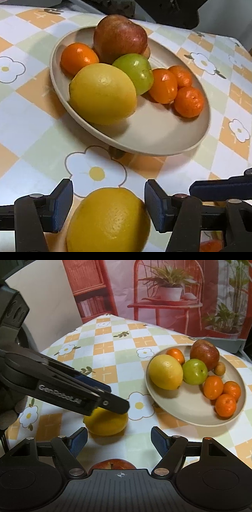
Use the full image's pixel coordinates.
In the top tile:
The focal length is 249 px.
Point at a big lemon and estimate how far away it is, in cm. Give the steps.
Location: (102, 93)
Opposite edges: (79, 71), (126, 118)
Apparent span = sqrt((126 - 79)^2 + (118 - 71)^2) = 66 px
Actual span: about 5.9 cm
Distance = focal length * actual span / apparent span = 249 * 5.9 / 66 = 22.3 cm
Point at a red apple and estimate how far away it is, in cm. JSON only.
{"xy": [120, 37], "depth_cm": 25.9}
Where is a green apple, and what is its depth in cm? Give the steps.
Location: (134, 73)
Opposite edges: (124, 55), (151, 87)
Apparent span = sqrt((151 - 124)^2 + (87 - 55)^2) = 42 px
Actual span: about 4.4 cm
Distance = focal length * actual span / apparent span = 249 * 4.4 / 42 = 26.1 cm
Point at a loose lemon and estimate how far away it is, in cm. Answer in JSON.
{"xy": [108, 222], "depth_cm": 12.9}
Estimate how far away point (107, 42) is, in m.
0.266
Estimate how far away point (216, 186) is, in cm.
17.0
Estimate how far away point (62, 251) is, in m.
0.166
